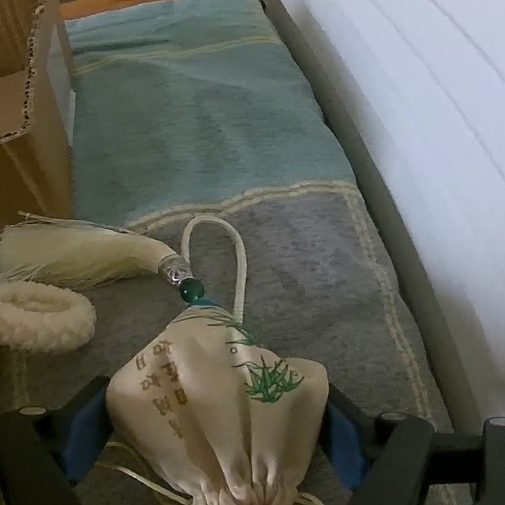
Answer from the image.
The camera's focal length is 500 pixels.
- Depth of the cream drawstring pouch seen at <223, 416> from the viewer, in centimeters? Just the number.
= 11.2
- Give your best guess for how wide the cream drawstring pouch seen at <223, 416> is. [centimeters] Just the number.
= 4.8
